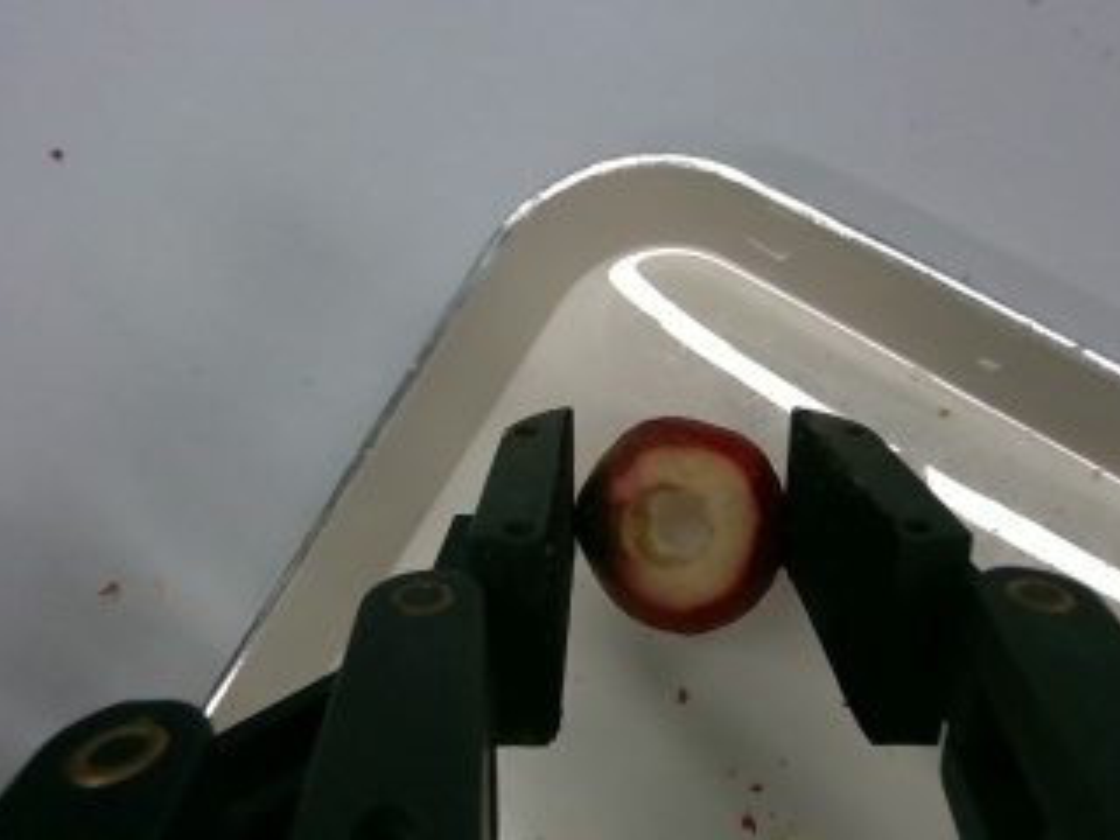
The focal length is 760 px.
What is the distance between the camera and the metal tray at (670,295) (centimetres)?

12.9

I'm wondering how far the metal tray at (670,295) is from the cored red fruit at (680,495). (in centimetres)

5.4

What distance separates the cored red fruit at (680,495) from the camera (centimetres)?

8.4

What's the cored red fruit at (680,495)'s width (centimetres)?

2.3

